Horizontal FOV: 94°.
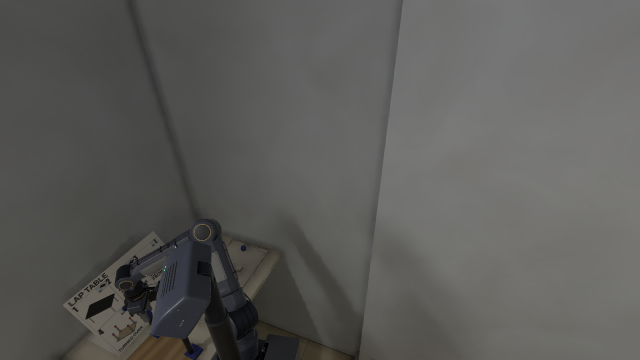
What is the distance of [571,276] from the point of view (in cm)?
103.4

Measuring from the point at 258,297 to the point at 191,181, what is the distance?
0.92m

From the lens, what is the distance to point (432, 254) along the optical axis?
120.5 centimetres

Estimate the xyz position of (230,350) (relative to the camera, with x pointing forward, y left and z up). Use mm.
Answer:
(748, 224, -427)

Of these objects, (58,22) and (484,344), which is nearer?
(58,22)

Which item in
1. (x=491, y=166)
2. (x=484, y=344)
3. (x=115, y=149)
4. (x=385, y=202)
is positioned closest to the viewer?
(x=491, y=166)

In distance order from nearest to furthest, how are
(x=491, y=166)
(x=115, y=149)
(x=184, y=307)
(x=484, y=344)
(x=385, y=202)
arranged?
1. (x=184, y=307)
2. (x=491, y=166)
3. (x=385, y=202)
4. (x=115, y=149)
5. (x=484, y=344)

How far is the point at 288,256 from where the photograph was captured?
65.50 inches

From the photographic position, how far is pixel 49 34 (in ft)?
3.14

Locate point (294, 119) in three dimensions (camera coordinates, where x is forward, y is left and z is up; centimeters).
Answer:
(118.5, 10.1, 24.0)

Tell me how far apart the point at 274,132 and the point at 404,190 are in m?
0.58

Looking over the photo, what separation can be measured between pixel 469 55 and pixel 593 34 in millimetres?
258

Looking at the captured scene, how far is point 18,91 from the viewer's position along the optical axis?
0.91 meters

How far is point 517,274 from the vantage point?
3.639 feet

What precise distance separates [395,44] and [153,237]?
133.0 centimetres

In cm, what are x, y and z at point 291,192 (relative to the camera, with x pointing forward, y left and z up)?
(139.9, 13.3, -5.9)

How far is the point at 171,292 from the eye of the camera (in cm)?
56.5

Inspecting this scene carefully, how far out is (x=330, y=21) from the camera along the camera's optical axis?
948 millimetres

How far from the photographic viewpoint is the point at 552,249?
100.8cm

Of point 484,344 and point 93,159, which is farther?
point 484,344

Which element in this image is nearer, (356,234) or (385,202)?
(385,202)

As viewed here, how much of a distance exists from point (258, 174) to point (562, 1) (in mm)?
1183

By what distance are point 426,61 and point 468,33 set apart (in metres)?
0.12
